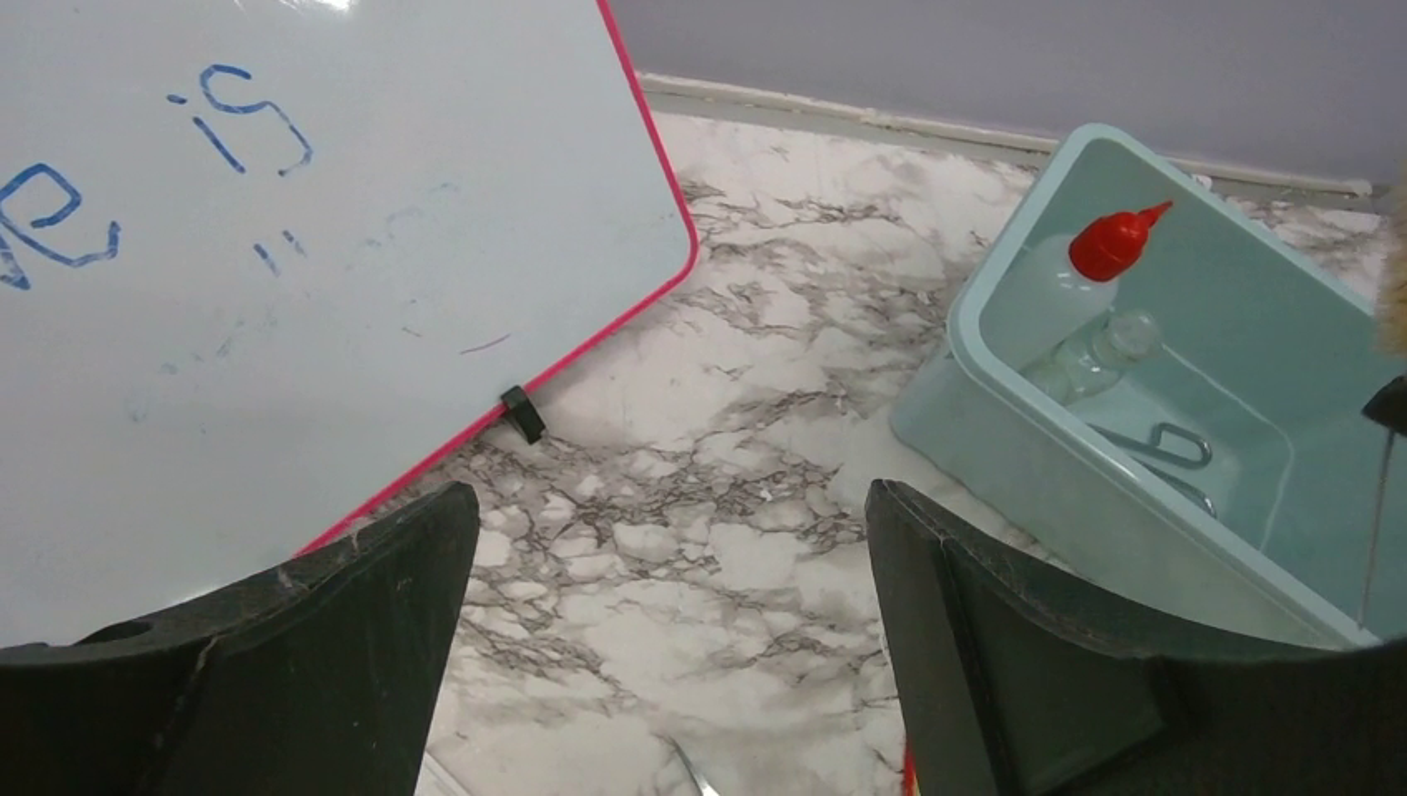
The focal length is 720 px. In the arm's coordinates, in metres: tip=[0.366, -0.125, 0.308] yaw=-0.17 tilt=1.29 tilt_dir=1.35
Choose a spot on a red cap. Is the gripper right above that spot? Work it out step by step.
Red cap: at (1105, 247)
Where the gripper would land: (590, 642)
Gap right in the picture ≈ 0.272 m
Gap up in the picture ≈ 0.208 m
Picture right, in the arm's axes = (cos(yaw), sin(yaw)) = (cos(-0.17), sin(-0.17)) = (0.986, -0.169)
Picture up, in the arm's axes = (-sin(yaw), cos(yaw)) = (0.169, 0.986)
Move = gap right * picture right + gap up * picture up = 0.272 * (0.986, -0.169) + 0.208 * (0.169, 0.986) = (0.303, 0.159) m
Target = tip + move = (0.366, -0.125) + (0.303, 0.159) = (0.669, 0.034) m
Distance to move = sqrt(0.303^2 + 0.159^2) = 0.342 m
Lined up (within 0.02 m)? 0.342 >= 0.02, so no
